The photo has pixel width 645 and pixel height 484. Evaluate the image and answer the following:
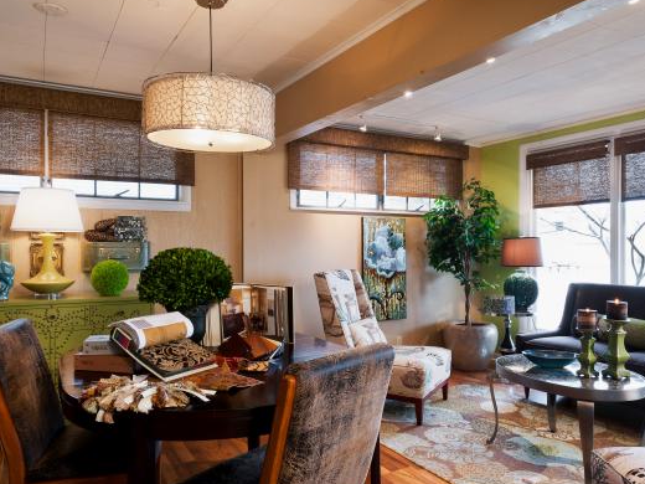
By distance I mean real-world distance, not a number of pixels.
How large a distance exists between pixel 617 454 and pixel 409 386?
1658 millimetres

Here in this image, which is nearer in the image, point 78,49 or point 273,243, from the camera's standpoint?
point 78,49

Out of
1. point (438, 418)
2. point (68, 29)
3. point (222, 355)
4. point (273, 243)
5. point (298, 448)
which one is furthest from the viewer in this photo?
point (273, 243)

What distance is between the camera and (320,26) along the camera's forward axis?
2.71m

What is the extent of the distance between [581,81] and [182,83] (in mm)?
3035

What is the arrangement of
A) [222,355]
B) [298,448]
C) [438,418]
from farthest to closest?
[438,418] → [222,355] → [298,448]

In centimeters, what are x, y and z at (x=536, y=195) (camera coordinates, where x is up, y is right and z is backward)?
(46, 213, -514)

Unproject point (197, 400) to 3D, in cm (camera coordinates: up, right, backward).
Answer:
(-46, -37, -146)

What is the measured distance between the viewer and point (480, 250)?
16.8 feet

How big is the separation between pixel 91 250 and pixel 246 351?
7.11 feet

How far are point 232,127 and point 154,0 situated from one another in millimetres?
1019

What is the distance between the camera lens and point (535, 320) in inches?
203

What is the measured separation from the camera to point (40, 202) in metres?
3.01

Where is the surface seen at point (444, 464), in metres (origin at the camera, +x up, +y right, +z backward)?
(-1.25, 0.68, -2.84)

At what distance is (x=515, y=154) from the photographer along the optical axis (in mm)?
5288

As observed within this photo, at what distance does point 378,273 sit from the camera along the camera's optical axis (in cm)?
494

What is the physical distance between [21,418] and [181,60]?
90.9 inches

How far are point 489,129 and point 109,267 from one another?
3745 millimetres

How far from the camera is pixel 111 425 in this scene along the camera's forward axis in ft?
4.55

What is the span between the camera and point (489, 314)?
17.4ft

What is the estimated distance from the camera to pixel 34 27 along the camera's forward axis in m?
2.64

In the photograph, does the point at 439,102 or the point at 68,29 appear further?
the point at 439,102

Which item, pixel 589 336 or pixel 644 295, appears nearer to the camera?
pixel 589 336
